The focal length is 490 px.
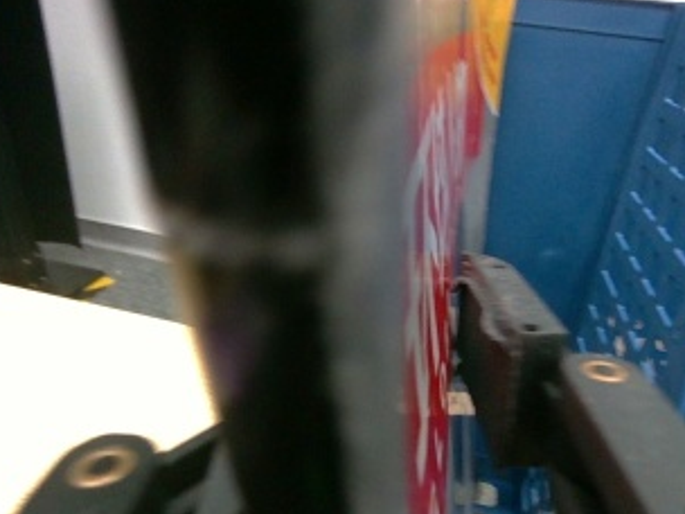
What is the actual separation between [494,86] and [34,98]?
4.627 ft

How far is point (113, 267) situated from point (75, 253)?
0.168m

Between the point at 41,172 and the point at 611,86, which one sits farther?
the point at 41,172

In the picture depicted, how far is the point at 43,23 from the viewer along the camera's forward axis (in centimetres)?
119.9

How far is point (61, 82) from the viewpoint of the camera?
1.503m

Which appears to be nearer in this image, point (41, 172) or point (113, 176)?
point (41, 172)

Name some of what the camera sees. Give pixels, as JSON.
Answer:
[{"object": "book", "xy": [345, 217]}]

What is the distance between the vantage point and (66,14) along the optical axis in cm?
140.9

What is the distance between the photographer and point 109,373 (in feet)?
1.232

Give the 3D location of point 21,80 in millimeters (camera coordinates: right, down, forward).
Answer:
(-795, -440, 1259)

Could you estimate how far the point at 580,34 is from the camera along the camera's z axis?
0.613ft

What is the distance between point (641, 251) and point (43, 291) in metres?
1.653

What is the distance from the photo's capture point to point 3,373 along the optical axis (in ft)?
1.217

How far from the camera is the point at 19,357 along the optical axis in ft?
1.267

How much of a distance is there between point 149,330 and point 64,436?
114 millimetres

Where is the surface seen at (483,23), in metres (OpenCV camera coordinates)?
(0.051, -0.084, 0.173)

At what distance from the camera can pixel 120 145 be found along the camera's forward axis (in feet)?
5.148

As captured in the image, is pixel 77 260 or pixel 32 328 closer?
pixel 32 328
